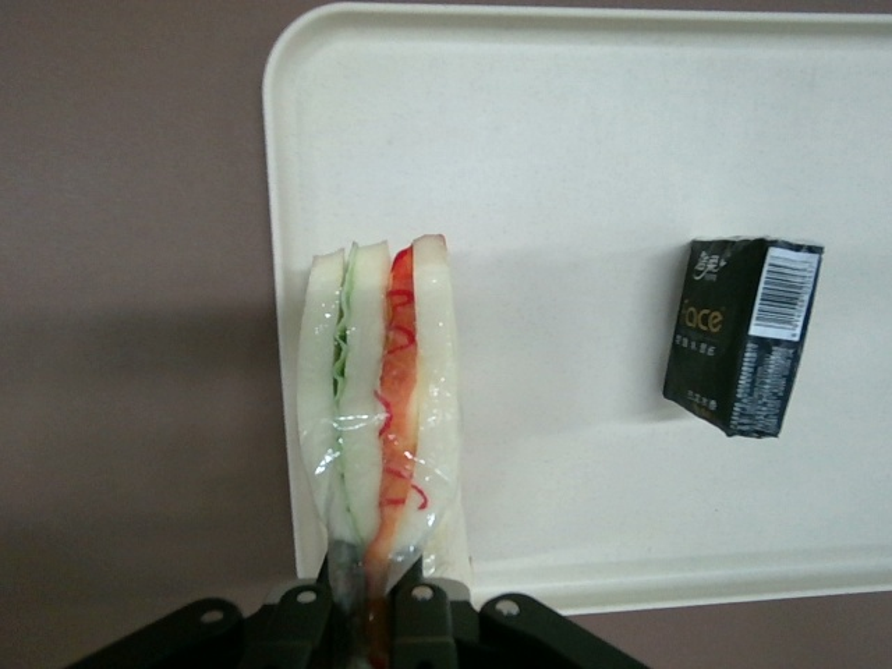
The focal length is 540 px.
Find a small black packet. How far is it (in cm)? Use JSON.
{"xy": [739, 336], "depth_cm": 21.4}
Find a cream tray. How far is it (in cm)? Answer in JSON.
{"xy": [558, 167], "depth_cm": 23.6}
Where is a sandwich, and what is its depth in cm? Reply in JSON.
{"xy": [379, 404], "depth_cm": 13.6}
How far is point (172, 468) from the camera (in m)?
0.243
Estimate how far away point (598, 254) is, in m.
0.244
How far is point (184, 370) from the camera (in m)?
0.236
